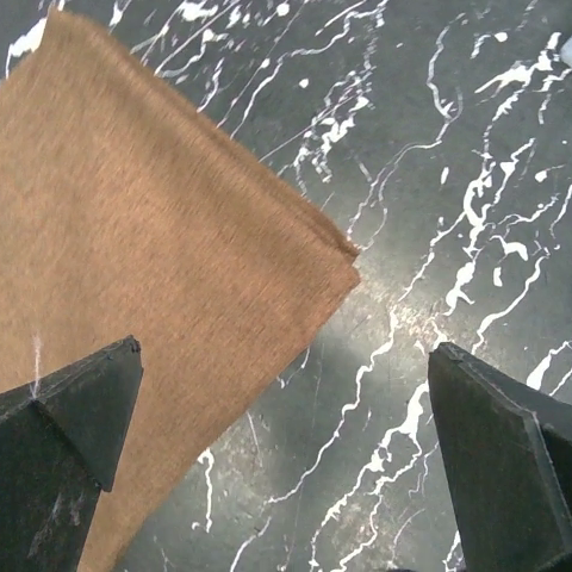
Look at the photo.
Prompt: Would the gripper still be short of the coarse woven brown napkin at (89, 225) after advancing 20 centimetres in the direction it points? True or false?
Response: False.

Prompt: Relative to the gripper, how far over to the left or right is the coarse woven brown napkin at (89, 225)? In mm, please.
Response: Looks like 117 millimetres left.

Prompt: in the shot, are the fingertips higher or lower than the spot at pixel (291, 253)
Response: The fingertips are lower in the shot.

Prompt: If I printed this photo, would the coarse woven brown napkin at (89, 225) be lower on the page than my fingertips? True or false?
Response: False.

